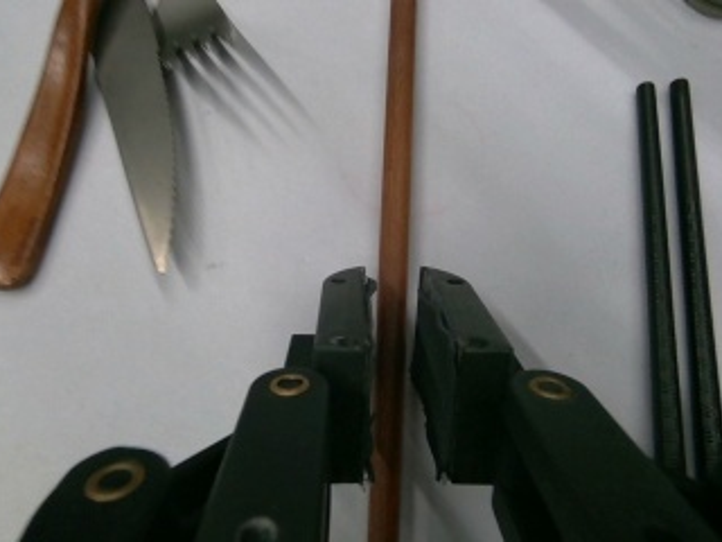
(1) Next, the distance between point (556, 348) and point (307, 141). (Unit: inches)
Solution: ~3.2 inches
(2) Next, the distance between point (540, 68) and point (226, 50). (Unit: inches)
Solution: ~3.6 inches
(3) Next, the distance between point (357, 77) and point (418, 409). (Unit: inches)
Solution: ~3.8 inches
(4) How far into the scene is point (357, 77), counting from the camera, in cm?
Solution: I'd say 14.1 centimeters.
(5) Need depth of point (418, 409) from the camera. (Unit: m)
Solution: Somewhere near 0.093 meters.
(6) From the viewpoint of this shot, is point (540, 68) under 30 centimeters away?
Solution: Yes.
